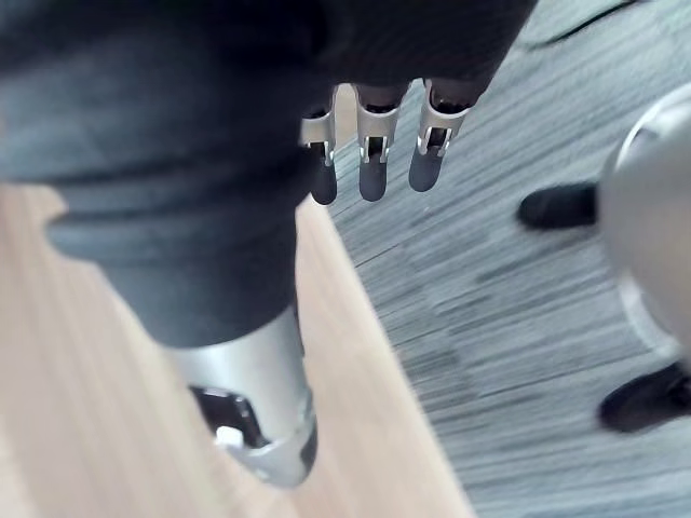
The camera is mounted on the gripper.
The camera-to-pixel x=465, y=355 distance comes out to 59.4 centimetres.
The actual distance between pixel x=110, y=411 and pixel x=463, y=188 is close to 58.2 centimetres.
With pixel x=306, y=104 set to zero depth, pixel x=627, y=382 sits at 43.3 centimetres.
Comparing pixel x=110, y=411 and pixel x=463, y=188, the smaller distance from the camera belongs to pixel x=110, y=411.
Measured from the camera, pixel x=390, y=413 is 59.6 centimetres away.
